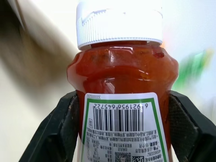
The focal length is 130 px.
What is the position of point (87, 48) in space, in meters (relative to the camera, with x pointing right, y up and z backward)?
(-0.010, 0.018, -0.073)

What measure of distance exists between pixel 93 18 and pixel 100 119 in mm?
49

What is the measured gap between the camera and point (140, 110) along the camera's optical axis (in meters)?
0.063

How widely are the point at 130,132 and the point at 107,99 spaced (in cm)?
1.9

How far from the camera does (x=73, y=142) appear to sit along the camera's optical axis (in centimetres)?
7.5

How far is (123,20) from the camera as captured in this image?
61 mm

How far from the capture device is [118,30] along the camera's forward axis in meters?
0.062

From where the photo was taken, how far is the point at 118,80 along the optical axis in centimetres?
6.4

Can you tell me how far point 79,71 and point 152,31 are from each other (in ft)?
0.141

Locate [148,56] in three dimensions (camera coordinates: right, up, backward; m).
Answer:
(0.020, 0.012, -0.065)

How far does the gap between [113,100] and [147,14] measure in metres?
0.045

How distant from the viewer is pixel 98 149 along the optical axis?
0.221 ft

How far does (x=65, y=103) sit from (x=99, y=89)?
2.2 cm

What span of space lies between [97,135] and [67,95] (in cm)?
3.0

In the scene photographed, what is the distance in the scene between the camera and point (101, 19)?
63 mm

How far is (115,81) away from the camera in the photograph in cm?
6.4

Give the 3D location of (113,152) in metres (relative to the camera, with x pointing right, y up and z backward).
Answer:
(0.004, -0.034, -0.064)

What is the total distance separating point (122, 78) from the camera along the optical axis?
0.063 meters
